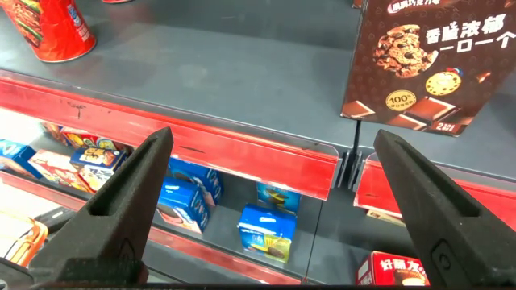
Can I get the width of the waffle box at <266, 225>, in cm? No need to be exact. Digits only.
10
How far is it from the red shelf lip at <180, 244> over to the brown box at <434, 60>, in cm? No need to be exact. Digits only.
56
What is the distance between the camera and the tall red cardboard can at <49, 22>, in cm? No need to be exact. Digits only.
27
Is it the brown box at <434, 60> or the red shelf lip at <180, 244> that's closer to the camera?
brown box
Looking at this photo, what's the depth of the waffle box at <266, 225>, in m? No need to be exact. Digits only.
0.45
